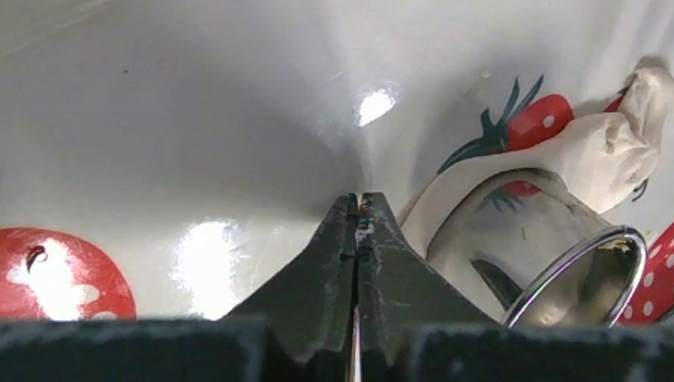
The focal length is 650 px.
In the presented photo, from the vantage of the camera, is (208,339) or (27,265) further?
(27,265)

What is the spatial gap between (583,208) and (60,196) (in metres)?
0.13

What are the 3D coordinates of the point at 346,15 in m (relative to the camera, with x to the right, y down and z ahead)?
(0.002, -0.032, 0.117)

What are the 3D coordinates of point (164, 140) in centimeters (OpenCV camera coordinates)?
(-3.0, -0.9, 11.2)

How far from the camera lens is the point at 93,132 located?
10.3 cm

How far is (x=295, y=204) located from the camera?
0.14 m

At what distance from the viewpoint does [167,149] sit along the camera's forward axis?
0.11 meters

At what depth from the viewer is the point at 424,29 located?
13.0 cm

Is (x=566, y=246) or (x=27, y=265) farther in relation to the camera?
(x=566, y=246)

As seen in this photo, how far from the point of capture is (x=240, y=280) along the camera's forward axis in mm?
145

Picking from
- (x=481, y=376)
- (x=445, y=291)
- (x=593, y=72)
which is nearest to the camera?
(x=481, y=376)

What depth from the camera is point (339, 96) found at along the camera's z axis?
12.8 cm

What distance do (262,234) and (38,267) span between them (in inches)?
1.75

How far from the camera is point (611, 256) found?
0.18m

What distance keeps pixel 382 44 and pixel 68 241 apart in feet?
0.22

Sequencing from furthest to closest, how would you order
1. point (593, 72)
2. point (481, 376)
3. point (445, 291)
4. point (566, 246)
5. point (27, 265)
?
point (593, 72) > point (566, 246) > point (27, 265) > point (445, 291) > point (481, 376)

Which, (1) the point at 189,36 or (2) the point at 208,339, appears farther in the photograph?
(1) the point at 189,36

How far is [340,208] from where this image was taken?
0.13 m

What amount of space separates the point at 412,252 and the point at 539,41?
3.07 inches

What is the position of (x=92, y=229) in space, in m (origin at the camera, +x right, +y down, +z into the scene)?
(-0.042, 0.006, 0.115)

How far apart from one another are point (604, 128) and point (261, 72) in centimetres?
12.1

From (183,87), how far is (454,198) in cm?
8.6

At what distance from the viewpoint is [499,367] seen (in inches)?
1.34
